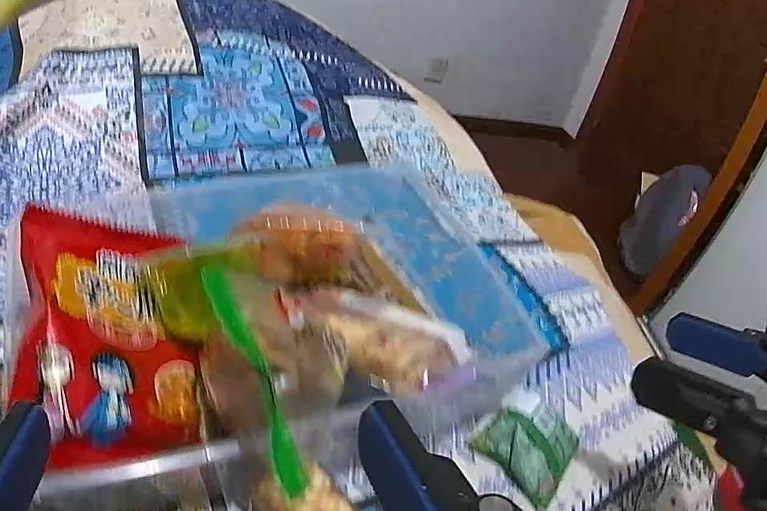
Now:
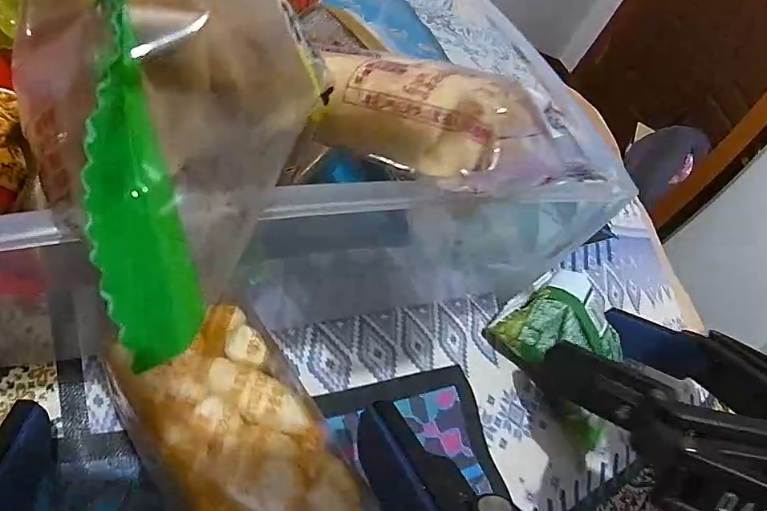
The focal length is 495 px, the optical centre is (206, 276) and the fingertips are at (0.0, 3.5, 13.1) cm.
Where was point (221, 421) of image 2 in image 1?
out of view
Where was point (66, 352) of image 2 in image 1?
[214, 492]
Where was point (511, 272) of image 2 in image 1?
[475, 406]
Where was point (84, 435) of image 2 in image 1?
out of view
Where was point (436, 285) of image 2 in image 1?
[426, 425]
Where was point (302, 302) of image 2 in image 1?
[346, 446]
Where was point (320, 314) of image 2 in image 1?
[357, 451]
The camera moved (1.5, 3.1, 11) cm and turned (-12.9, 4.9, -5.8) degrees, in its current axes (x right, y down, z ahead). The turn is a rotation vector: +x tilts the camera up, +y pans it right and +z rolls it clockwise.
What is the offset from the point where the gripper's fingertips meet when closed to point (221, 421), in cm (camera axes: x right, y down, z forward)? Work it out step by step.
Same point in image 1: out of view, so can't triangulate
Estimated depth ≈ 9.3 cm
Right of the camera = (x - centre x) × depth / focal length = (221 - 206) × 9.3 / 495 = 0.3 cm
Down from the camera = (y - centre y) × depth / focal length = (421 - 276) × 9.3 / 495 = 2.7 cm
Offset = (right, down, depth) - fingertips = (0.3, 2.7, 9.3) - (0.0, 3.5, 13.1) = (0.3, -0.8, -3.8) cm
Would the fingertips close on that exact spot? maybe
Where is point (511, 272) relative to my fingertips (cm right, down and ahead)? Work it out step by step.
Same point in image 1: (475, 406)
Lens distortion: large, but it mostly cancels out here
Corrected for the turn = (475, 406) rotated by (12.9, -4.9, 5.8) degrees = (406, 311)
Shift in x = 406 - 511 = -105 px
Pixels from centre = 406 - 206 = 200 px
Depth = (focal length × move right - pixels from centre × move ahead) / shift = (495 × 1.5 - 200 × 11) / (-105) = (742.5 - 2200) / (-105) = -1457.5 / (-105) = 13.9 cm
Right of the camera ≈ 9.9 cm
Down from the camera ≈ -0.1 cm
Offset = (right, down, depth) - fingertips = (9.9, -0.1, 13.9) - (0.0, 3.5, 13.1) = (9.9, -3.6, 0.8) cm
Would the fingertips close on that exact spot? no
